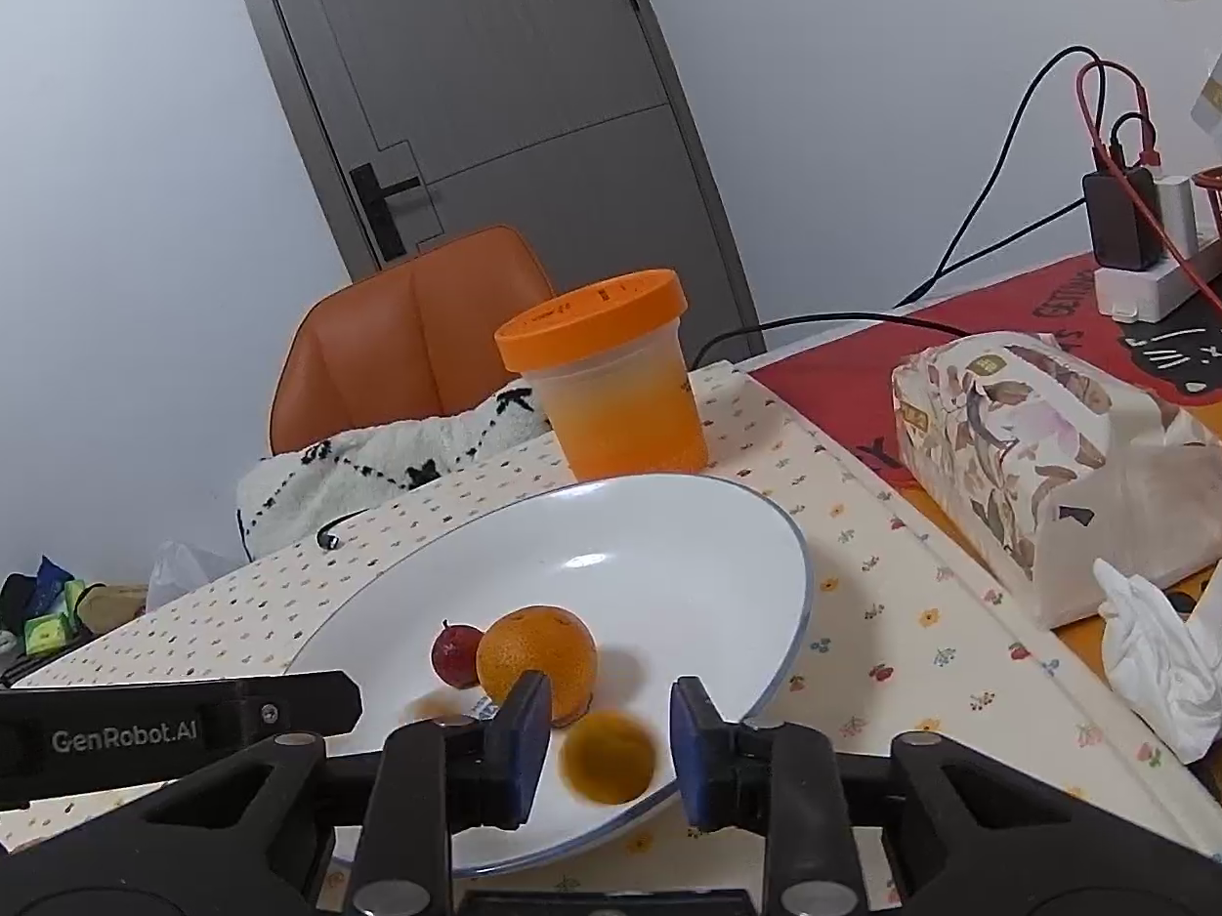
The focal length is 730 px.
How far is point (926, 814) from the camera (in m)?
0.070
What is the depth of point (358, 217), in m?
1.469
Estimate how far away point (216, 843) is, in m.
0.060
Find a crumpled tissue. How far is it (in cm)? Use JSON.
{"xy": [1183, 643], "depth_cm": 13.2}
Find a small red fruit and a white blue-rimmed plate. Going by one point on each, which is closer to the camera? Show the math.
Small red fruit: pixel (455, 652), depth ≈ 27.1 cm
White blue-rimmed plate: pixel (636, 535), depth ≈ 29.9 cm
Depths: 27.1 < 29.9
Closer: small red fruit
